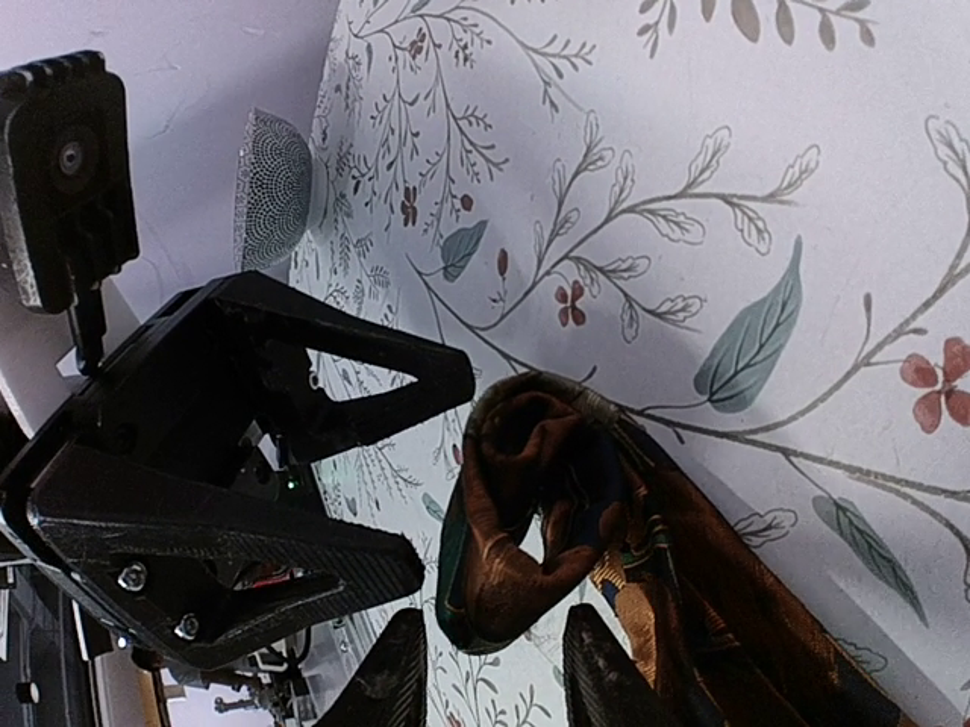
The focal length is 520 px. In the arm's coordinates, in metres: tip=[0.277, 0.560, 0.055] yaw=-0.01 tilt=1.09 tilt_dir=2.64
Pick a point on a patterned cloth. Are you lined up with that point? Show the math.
Patterned cloth: at (729, 650)
Where the gripper would land if lowered vertically: (494, 623)
Error right in the picture ≈ 0.033 m
Error up in the picture ≈ -0.006 m
Picture right, in the arm's axes = (cos(yaw), sin(yaw)) = (cos(-0.01), sin(-0.01)) = (1.000, -0.010)
Picture up, in the arm's axes = (-sin(yaw), cos(yaw)) = (0.010, 1.000)
Move = error right * picture right + error up * picture up = 0.033 * (1.000, -0.010) + (-0.006) * (0.010, 1.000) = (0.033, -0.006) m
Goal = tip + move = (0.277, 0.560) + (0.033, -0.006) = (0.310, 0.554) m
Distance to move = sqrt(0.033^2 + (-0.006)^2) = 0.034 m
Lined up (within 0.02 m)? 0.034 >= 0.02, so no
